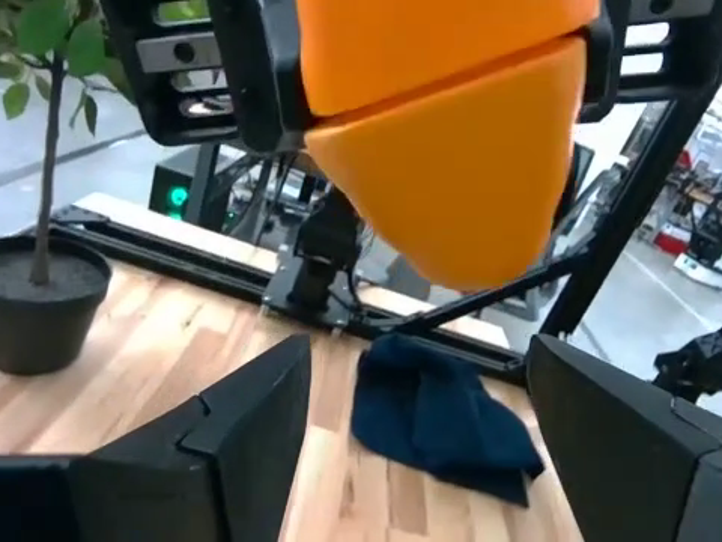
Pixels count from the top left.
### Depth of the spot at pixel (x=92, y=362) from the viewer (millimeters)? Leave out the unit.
519

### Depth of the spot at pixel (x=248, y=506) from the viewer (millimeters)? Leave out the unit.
69

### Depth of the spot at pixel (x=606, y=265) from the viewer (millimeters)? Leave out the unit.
660

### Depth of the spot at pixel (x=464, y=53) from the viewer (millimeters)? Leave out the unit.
68

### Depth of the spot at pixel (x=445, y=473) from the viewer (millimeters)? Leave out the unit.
531

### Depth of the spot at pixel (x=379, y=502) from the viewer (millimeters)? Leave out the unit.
475

